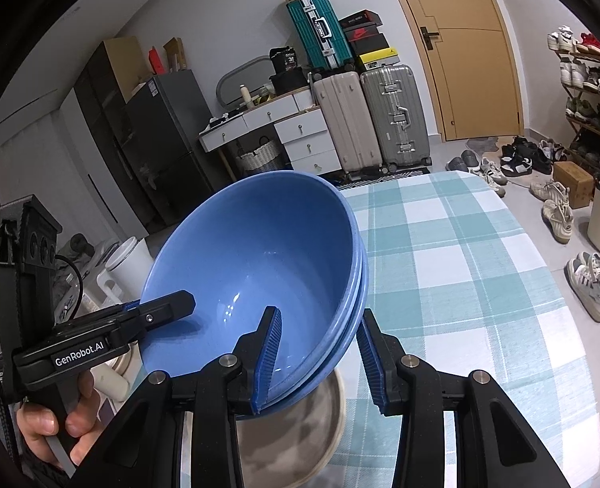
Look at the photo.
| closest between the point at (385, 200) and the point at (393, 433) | the point at (393, 433) |
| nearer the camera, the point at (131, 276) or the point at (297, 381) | the point at (297, 381) |
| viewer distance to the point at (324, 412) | 22 centimeters |
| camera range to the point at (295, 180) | 18 centimeters |
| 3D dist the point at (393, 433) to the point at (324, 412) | 8 centimeters |
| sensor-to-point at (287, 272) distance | 20 centimeters |
